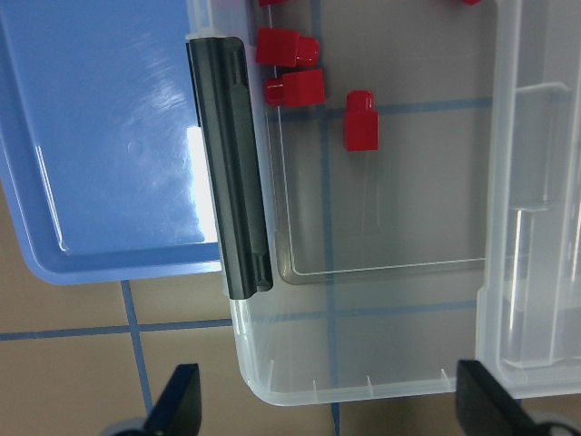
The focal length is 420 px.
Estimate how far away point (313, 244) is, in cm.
47.8
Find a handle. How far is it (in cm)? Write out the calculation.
Pixel: (219, 72)
Edge pixels: (214, 38), (249, 296)
Apparent span = sqrt((249 - 214)^2 + (296 - 38)^2) = 260 px
True span ≈ 17.3 cm
Distance from the camera = focal length * true span / apparent span = 420 * 17.3 / 260 = 27.9 cm
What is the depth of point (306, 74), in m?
0.390
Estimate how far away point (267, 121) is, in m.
0.434
